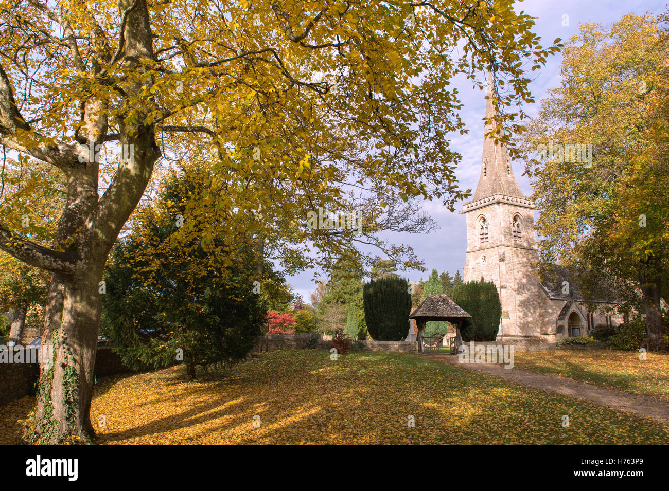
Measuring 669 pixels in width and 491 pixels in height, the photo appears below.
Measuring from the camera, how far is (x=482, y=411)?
9.19 metres

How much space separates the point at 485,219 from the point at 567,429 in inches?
1441

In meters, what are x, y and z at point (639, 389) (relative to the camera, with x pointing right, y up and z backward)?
(9.95, -4.69, -12.05)

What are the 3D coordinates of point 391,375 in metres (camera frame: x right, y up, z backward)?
(2.13, -4.87, -13.85)

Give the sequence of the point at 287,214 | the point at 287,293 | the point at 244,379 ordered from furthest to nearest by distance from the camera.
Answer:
the point at 287,293 > the point at 244,379 > the point at 287,214

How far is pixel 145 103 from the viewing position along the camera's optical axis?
6.54 m

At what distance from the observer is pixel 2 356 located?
1075cm

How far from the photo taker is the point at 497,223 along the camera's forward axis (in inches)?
1574

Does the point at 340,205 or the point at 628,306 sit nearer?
the point at 340,205

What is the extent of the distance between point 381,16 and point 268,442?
762 centimetres

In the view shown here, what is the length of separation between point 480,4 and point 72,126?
24.3ft

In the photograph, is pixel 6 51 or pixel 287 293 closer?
pixel 6 51

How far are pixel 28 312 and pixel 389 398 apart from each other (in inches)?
1153

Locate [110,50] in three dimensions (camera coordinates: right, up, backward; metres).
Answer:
(-4.81, 4.19, -7.96)

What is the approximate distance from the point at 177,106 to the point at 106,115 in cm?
292

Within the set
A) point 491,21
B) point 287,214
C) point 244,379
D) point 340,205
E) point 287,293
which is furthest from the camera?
point 287,293

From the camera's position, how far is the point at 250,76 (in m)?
6.48

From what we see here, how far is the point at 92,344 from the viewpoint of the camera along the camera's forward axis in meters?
6.50

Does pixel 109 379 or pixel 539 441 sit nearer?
pixel 539 441

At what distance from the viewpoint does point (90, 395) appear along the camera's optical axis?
660 centimetres

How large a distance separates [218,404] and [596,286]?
2329cm

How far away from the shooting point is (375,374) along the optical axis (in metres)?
14.0

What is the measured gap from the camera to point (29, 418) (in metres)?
6.52
